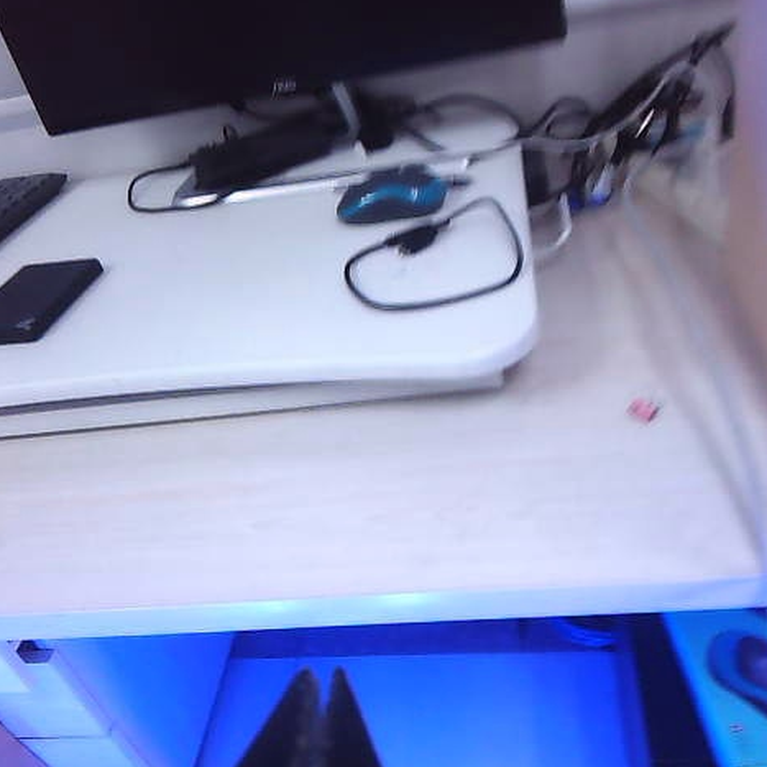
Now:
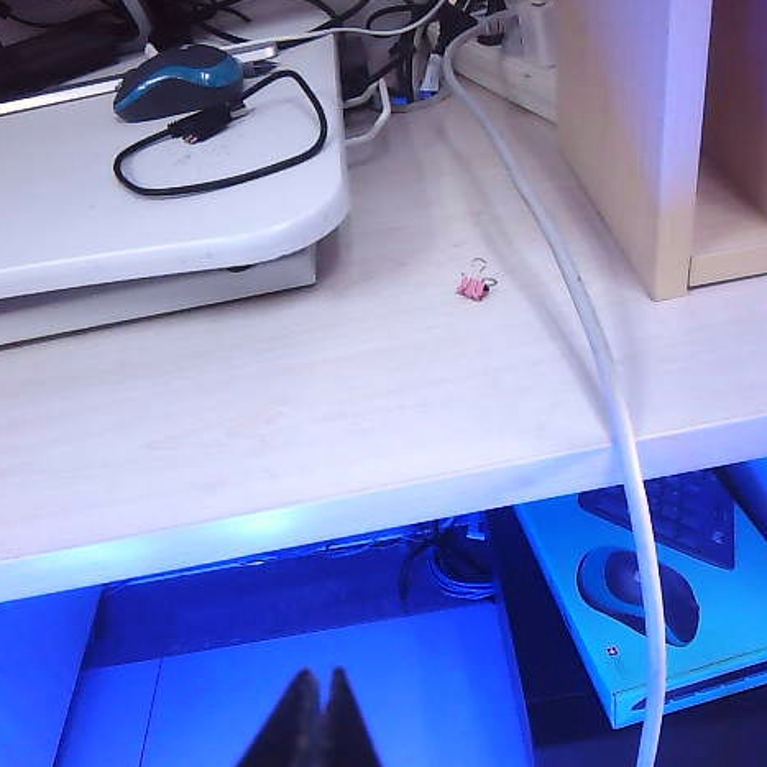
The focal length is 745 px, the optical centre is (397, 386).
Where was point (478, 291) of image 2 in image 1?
[648, 413]
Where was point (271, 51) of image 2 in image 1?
[466, 161]
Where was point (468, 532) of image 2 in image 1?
hidden
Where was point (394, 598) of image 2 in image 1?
[514, 636]
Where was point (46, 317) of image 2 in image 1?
[289, 399]
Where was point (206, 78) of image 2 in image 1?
[417, 197]
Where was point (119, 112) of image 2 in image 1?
[341, 217]
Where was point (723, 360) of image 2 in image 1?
out of view
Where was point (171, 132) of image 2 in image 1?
[388, 244]
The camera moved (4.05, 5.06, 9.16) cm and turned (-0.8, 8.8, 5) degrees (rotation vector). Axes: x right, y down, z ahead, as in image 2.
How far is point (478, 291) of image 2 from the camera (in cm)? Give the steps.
In image 1: (648, 413)
Lens distortion: small
With the camera's turn undone = (648, 413) rotated by (0.8, -8.8, -5) degrees = (527, 385)
Parallax in y = 385 - 291 = 94 px
Pixels from centre = 385 - 386 = -1 px
Depth = (focal length * move down - pixels from centre * move ahead) / parallax = (745 * 5.06 - (-1) * 9.16) / 94 = (3769.7 - (-9.16)) / 94 = 3778.86 / 94 = 40.2 cm
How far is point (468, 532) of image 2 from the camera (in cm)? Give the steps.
In image 1: hidden, so can't triangulate
Depth ~ 117.5 cm
